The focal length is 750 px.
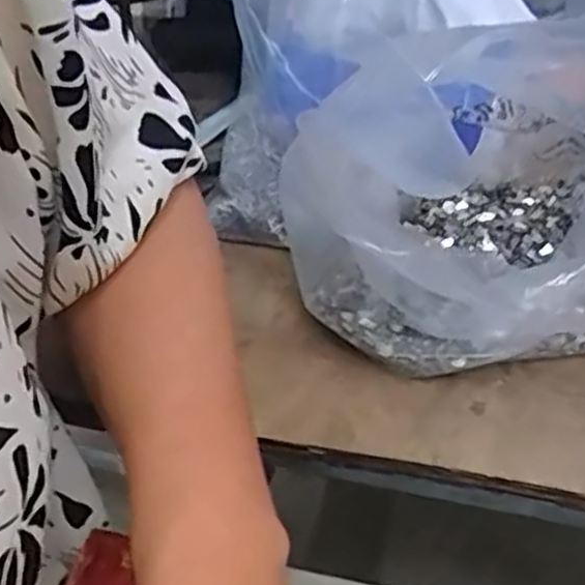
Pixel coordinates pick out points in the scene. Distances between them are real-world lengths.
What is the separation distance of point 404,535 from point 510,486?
168mm

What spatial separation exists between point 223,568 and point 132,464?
47mm

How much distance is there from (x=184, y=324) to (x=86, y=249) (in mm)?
45

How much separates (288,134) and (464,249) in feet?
0.385

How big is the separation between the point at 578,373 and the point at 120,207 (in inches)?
8.72

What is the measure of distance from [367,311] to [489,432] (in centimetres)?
7.9

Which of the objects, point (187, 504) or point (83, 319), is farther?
point (83, 319)

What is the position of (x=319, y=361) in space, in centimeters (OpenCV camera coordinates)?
(1.4, 3.5, 37.1)

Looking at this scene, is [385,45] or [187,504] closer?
[187,504]

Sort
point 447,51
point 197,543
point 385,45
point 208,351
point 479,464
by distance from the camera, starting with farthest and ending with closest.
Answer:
1. point 385,45
2. point 447,51
3. point 479,464
4. point 208,351
5. point 197,543

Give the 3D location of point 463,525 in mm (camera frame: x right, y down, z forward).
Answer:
(104, 142, 445)

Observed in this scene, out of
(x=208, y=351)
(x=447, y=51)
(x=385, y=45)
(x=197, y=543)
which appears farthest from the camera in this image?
(x=385, y=45)

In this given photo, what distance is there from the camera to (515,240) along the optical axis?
0.379 meters

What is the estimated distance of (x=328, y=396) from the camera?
35.4cm

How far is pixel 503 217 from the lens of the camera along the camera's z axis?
0.390 m

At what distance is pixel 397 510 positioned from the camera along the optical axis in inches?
18.39

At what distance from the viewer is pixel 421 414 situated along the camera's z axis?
344 mm

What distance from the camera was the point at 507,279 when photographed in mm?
349

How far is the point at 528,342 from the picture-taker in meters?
0.324

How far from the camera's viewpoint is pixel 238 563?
22.9cm

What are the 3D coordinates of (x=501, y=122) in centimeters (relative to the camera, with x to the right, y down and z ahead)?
(9.7, -7.8, 34.9)

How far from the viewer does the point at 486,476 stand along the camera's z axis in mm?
320

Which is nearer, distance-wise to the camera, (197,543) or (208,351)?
(197,543)
